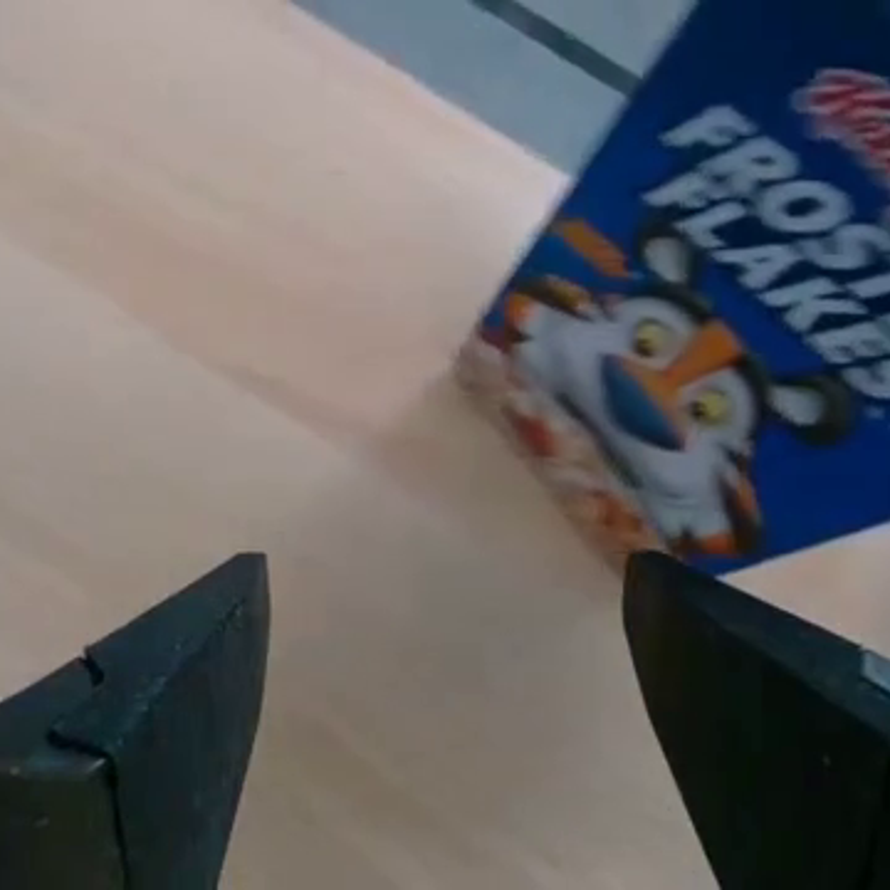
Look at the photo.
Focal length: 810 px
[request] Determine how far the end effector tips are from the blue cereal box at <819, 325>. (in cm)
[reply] 6.2
